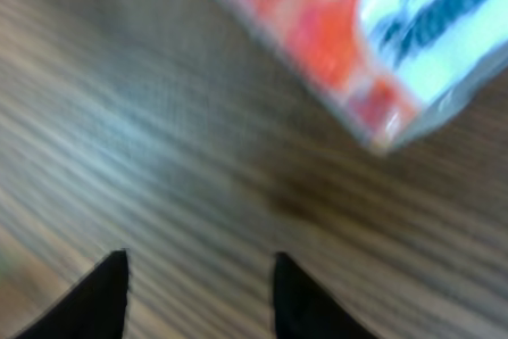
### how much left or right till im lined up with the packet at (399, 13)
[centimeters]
3.0 to the right

